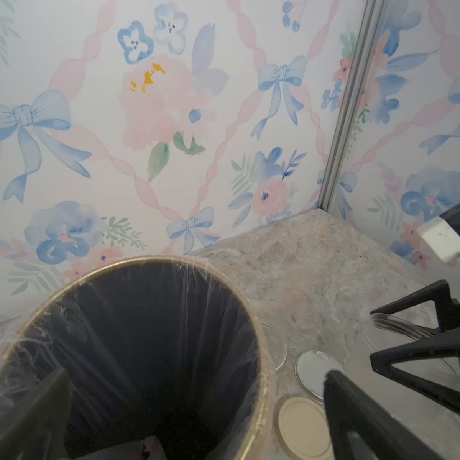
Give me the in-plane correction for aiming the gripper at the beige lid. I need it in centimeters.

15.0 cm to the right, then 32.7 cm down

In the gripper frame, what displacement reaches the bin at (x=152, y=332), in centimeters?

6.3 cm to the left, then 16.2 cm down, then 17.5 cm forward

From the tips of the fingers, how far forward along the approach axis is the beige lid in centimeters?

15.3 cm

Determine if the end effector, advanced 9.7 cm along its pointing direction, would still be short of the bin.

yes

